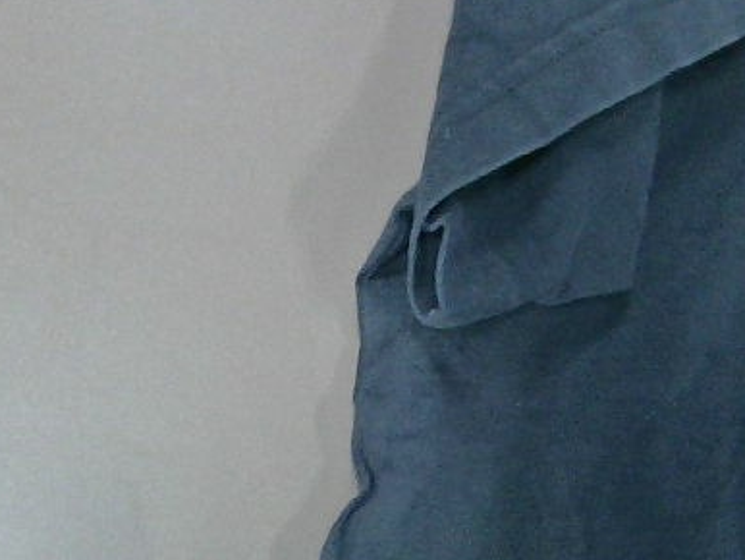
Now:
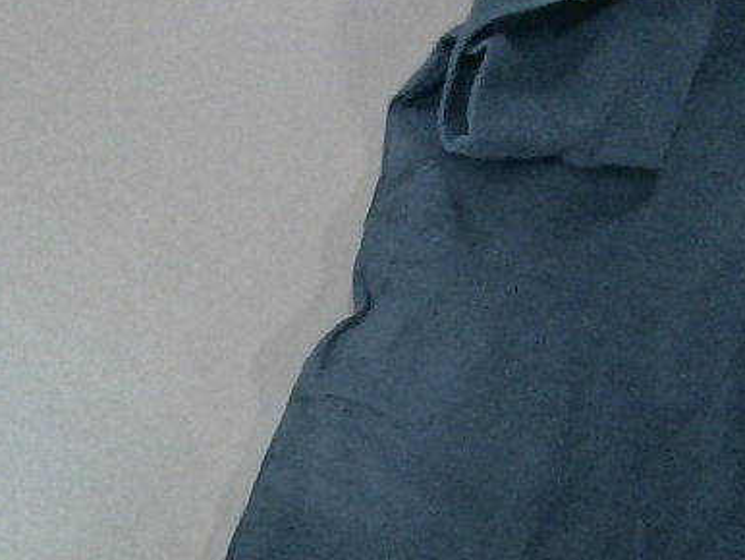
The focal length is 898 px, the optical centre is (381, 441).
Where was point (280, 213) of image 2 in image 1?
[271, 406]
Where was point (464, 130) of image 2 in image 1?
[435, 304]
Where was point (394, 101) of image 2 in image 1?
[361, 275]
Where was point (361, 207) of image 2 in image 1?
[348, 383]
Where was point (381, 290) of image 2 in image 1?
[382, 469]
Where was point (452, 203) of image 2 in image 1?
[435, 364]
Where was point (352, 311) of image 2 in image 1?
[357, 492]
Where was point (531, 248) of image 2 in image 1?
[519, 389]
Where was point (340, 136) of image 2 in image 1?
[314, 316]
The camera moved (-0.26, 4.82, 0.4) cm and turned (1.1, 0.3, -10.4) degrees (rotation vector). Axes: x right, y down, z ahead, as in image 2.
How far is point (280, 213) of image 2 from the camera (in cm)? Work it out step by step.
Same point in image 1: (271, 406)
Lens distortion: small
Corrected for the turn = (271, 406) rotated by (-1.1, -0.3, 10.4) degrees = (273, 403)
Parallax in y = 403 − 213 = 190 px
Pixels from centre = 403 − 441 = -38 px
Depth = (focal length × move down − pixels from centre × move ahead) / parallax = (898 × 4.82 − (-38) × 0.4) / 190 = (4328.36 − (-15.2)) / 190 = 4343.56 / 190 = 22.9 cm
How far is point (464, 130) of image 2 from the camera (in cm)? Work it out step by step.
Same point in image 1: (435, 304)
Lens distortion: small
Corrected for the turn = (435, 304) rotated by (-1.1, -0.3, 10.4) degrees = (452, 333)
Parallax in y = 333 − 130 = 203 px
Pixels from centre = 333 − 441 = -108 px
Depth = (focal length × move down − pixels from centre × move ahead) / parallax = (898 × 4.82 − (-108) × 0.4) / 203 = (4328.36 − (-43.2)) / 203 = 4371.56 / 203 = 21.5 cm
